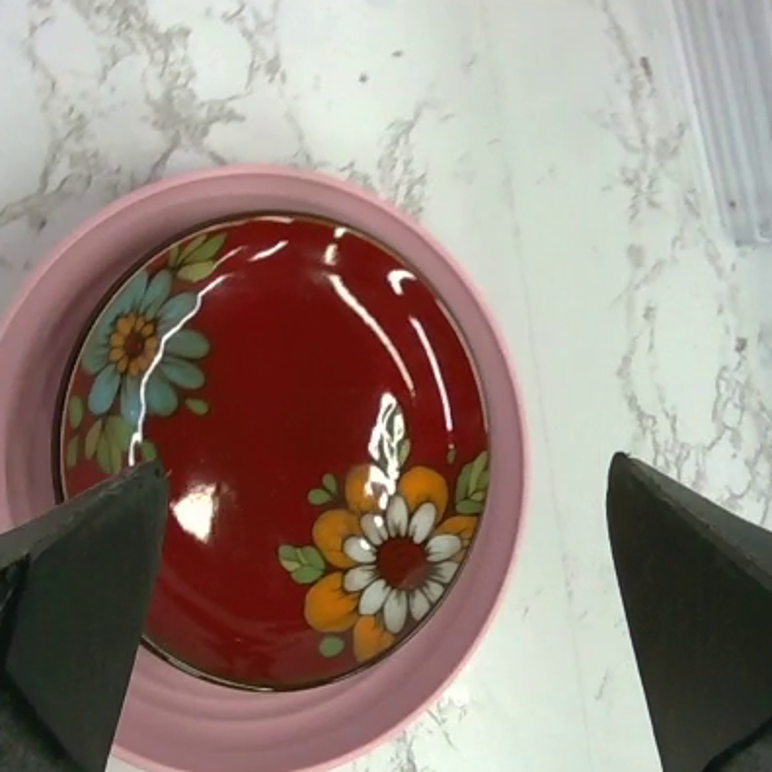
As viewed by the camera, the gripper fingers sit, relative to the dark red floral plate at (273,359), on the right.
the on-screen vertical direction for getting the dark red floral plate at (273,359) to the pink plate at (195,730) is down
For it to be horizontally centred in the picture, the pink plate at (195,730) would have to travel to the right.
